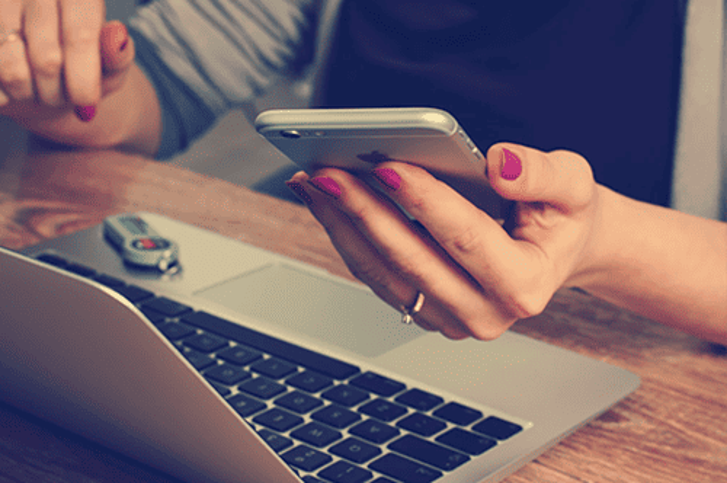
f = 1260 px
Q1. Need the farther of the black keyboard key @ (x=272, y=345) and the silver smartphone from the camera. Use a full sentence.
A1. Checking the black keyboard key @ (x=272, y=345) against the silver smartphone, the farther from the camera turns out to be the black keyboard key.

